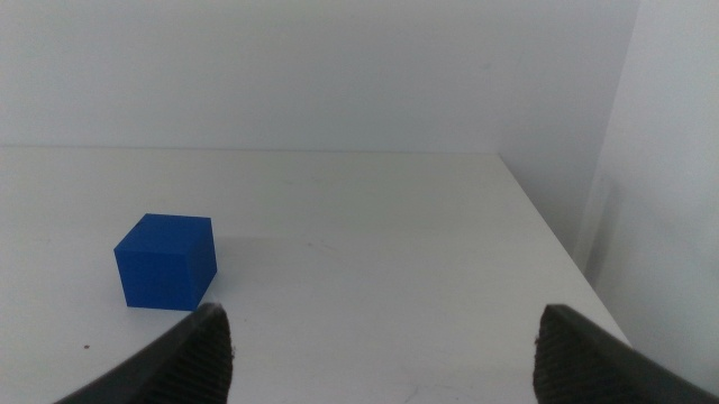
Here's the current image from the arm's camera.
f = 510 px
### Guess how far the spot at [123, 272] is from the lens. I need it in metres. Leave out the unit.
0.358

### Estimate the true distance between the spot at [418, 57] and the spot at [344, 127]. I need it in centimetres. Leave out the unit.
12.2

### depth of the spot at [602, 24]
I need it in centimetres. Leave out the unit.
58.7

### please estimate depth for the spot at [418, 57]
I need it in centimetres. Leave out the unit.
59.8

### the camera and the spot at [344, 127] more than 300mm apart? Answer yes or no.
yes

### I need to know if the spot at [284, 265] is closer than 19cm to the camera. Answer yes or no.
no

